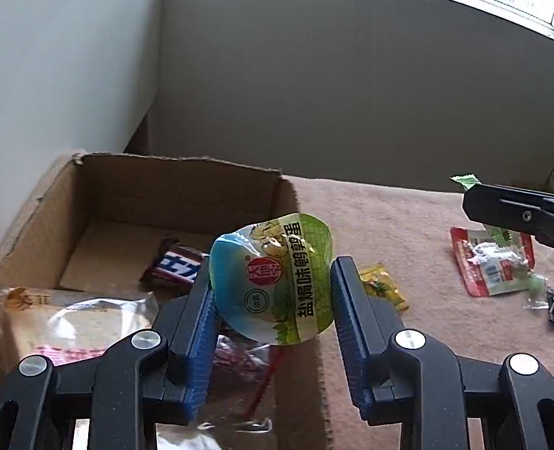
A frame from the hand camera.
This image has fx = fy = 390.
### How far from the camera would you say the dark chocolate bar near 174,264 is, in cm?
24.8 centimeters

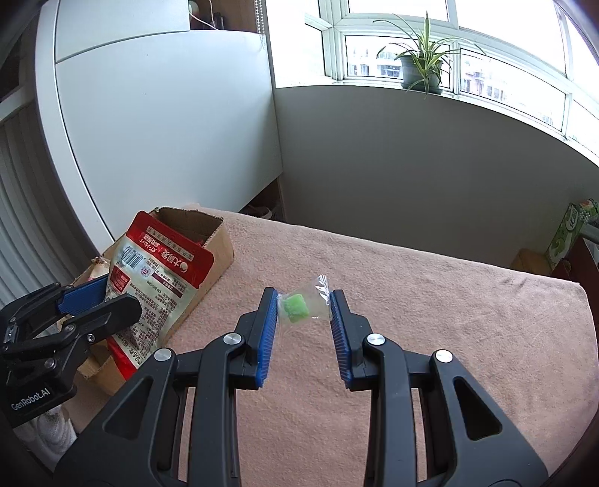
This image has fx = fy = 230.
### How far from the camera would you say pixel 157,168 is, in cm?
38.3 centimeters

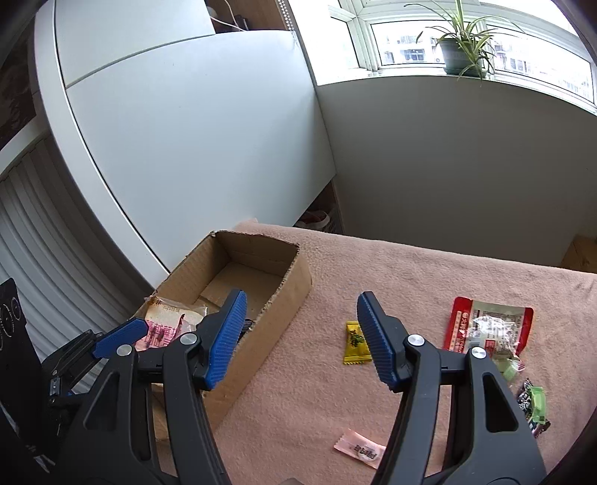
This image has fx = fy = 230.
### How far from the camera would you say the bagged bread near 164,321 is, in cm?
21.7 centimeters

